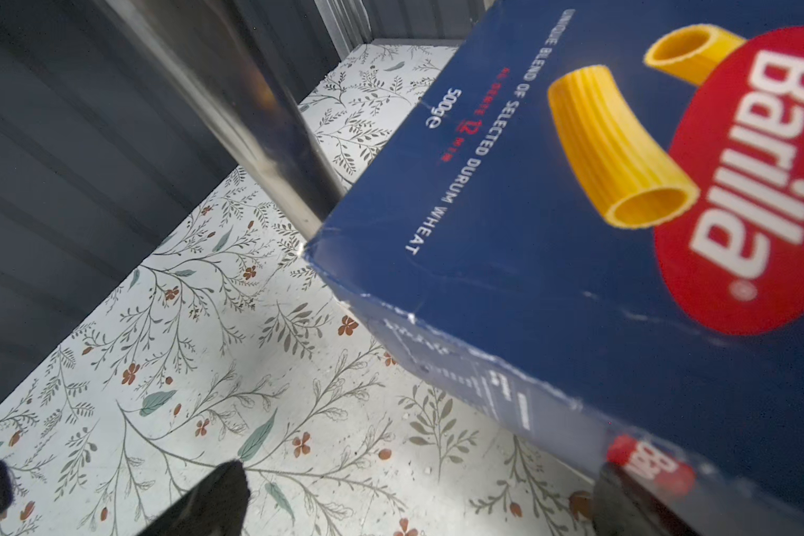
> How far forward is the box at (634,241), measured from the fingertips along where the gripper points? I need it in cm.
roughly 1.9 cm
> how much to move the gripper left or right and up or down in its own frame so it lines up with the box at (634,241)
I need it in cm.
5.1 cm to the right; 5.8 cm up
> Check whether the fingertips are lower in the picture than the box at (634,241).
yes
